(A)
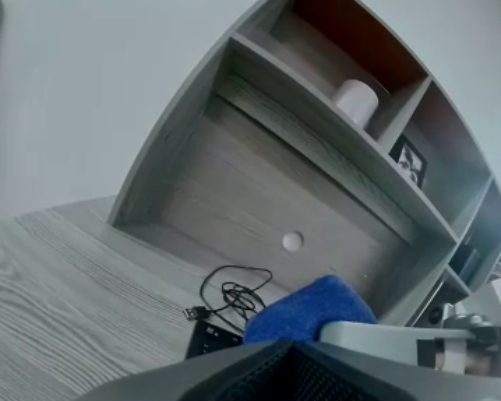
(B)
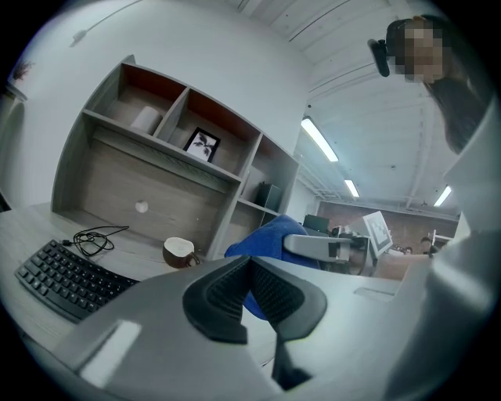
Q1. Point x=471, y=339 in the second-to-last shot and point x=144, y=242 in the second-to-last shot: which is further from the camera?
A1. point x=144, y=242 in the second-to-last shot

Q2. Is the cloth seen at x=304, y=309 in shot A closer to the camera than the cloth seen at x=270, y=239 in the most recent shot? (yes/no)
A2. yes

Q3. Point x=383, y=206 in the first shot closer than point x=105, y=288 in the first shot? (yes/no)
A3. no

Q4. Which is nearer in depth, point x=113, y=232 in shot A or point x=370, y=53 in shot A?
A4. point x=113, y=232 in shot A

